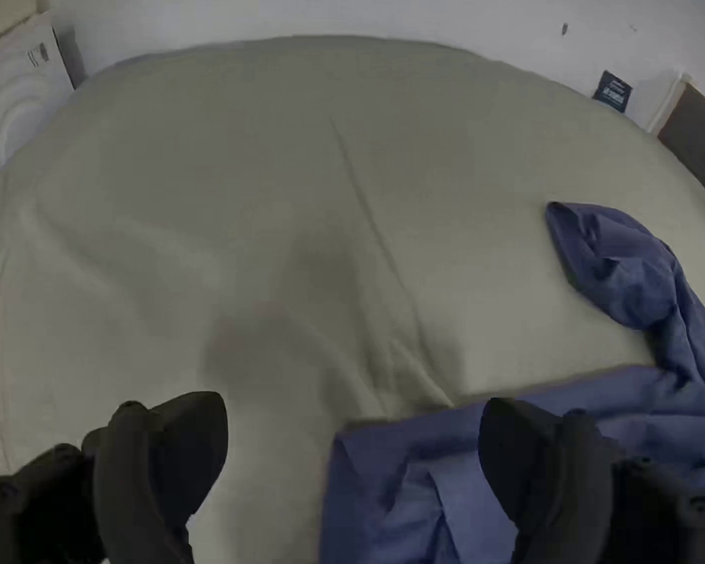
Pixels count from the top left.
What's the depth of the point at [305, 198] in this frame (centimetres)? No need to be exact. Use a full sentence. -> In this image, the depth of the point at [305, 198] is roughly 21 cm.
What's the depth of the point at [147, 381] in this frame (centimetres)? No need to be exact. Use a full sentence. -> In this image, the depth of the point at [147, 381] is roughly 14 cm.
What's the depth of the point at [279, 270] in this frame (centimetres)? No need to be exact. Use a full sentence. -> In this image, the depth of the point at [279, 270] is roughly 18 cm.
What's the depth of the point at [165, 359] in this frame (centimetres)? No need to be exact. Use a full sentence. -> In this image, the depth of the point at [165, 359] is roughly 14 cm.
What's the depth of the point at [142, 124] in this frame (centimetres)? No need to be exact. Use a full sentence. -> In this image, the depth of the point at [142, 124] is roughly 28 cm.
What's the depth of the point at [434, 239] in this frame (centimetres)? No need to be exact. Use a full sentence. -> In this image, the depth of the point at [434, 239] is roughly 20 cm.
